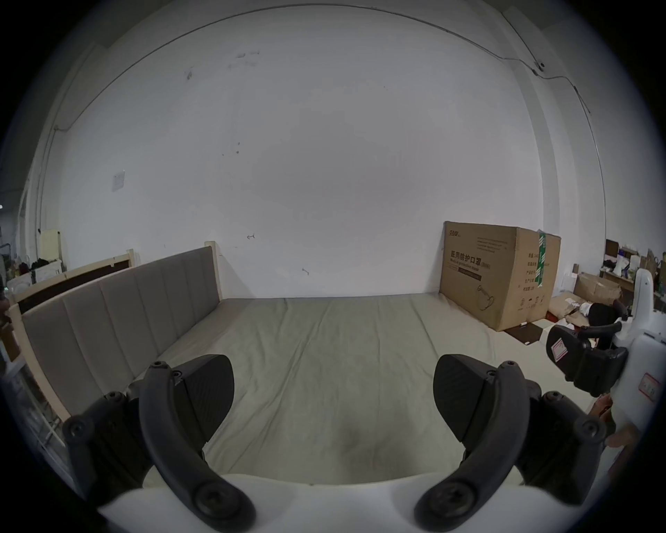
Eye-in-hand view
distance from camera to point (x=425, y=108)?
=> 98 cm
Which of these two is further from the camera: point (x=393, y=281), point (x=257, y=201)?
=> point (x=393, y=281)
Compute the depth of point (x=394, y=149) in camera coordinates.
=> 105 cm
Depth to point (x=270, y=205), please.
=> 109 cm
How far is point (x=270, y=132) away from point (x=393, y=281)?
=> 122 cm
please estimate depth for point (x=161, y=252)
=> 108 cm
